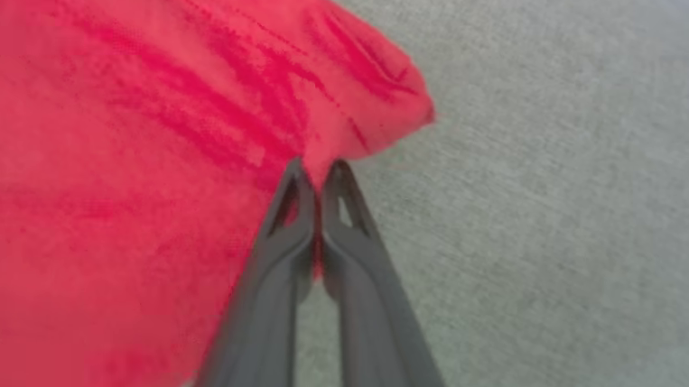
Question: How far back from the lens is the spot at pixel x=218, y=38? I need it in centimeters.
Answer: About 13.6 centimeters

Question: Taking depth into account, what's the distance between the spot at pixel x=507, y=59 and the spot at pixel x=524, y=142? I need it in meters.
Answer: About 0.032 meters

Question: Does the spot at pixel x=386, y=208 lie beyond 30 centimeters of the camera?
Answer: No

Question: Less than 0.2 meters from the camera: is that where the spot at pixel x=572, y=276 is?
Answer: Yes

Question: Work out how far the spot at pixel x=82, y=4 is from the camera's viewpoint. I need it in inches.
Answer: About 5.1 inches

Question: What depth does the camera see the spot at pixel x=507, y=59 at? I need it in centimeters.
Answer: About 16.3 centimeters

